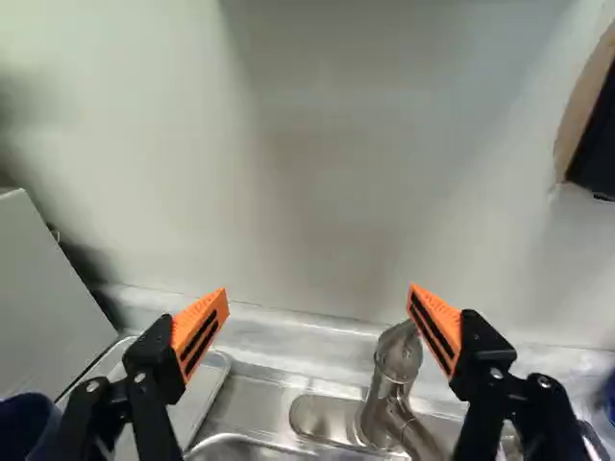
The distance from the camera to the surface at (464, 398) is 11.3 cm.
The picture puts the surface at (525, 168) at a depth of 22.9 cm.
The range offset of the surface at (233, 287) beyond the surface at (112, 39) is 16.6 cm.
